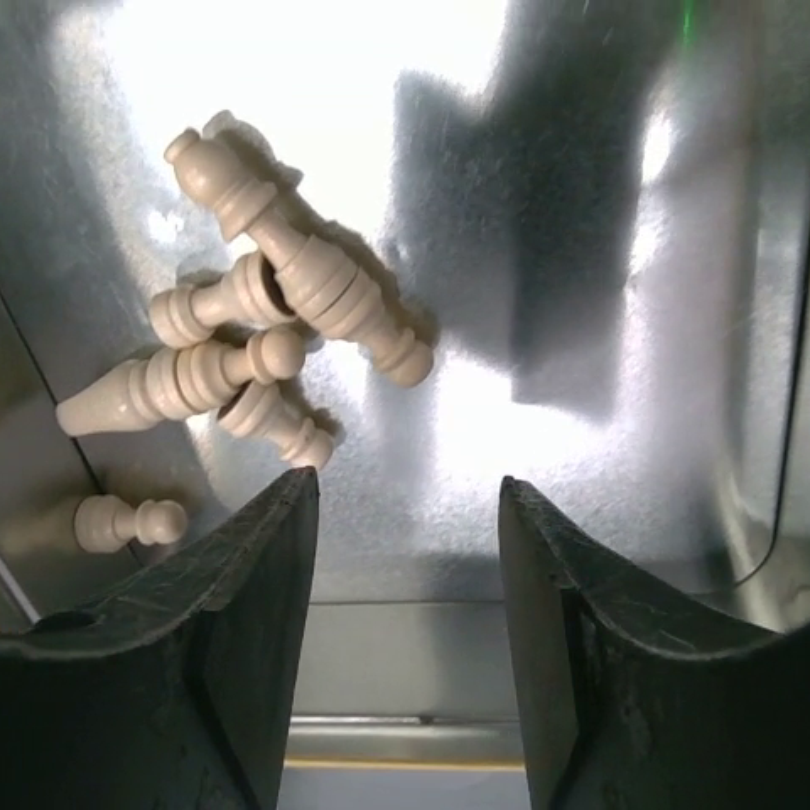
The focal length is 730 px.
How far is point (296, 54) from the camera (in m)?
0.14
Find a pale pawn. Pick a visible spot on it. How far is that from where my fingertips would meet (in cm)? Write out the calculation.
Where the fingertips would meet: pixel (402, 490), depth ≈ 14.9 cm
Pale pawn: pixel (172, 387), depth ≈ 16.5 cm
Forward = object depth - fingertip depth = 16.5 - 14.9 = 1.6 cm
Right of the fingertips ≈ -5.2 cm
Down from the fingertips ≈ -2.1 cm
Distance = √(forward² + right² + down²) = √(1.6² + (-5.2)² + (-2.1)²) = 5.8 cm
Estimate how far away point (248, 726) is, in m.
0.09
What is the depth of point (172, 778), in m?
0.07
